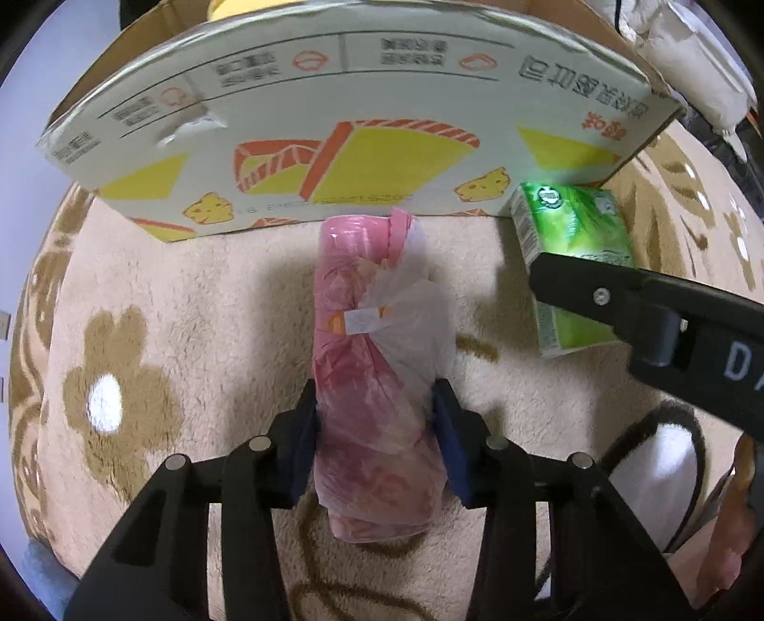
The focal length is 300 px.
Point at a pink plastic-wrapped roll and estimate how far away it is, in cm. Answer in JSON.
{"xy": [383, 341], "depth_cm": 10.5}
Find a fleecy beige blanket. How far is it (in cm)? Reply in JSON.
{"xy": [200, 328], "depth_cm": 12.7}
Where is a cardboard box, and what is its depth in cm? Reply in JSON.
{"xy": [306, 111], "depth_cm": 6.9}
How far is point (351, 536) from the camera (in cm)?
8.6
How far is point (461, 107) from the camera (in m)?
0.070
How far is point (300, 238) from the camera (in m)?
0.139
